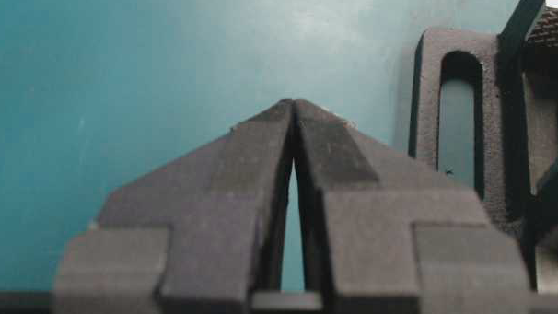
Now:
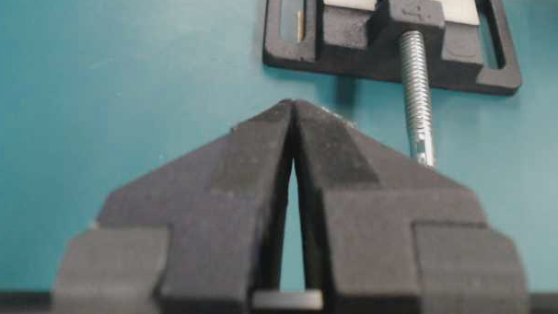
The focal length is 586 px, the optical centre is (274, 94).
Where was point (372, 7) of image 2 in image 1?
out of view
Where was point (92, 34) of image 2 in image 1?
out of view
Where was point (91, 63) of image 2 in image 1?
out of view
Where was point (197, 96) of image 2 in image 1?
out of view
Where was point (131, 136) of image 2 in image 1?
out of view
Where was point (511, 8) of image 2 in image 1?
out of view
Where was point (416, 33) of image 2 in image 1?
out of view
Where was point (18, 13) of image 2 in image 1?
out of view
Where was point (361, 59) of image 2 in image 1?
out of view
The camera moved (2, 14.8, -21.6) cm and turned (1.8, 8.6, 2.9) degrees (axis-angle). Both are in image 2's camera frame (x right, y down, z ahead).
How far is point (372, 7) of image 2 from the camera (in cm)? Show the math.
Match in image 1: out of view, so can't triangulate
Estimated depth ≈ 36.2 cm
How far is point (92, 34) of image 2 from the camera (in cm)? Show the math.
Match in image 1: out of view, so can't triangulate
Estimated depth ≈ 35.6 cm
